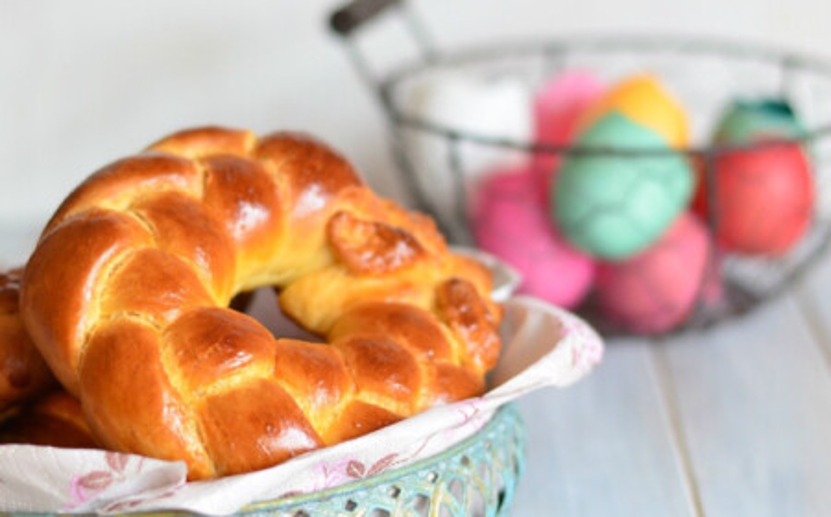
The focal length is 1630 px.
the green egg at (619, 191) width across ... 5 centimeters
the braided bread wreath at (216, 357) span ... 13 centimeters
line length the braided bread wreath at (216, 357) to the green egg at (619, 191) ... 23 centimeters
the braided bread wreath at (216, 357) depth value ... 44 centimeters
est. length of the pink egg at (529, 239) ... 6 centimeters
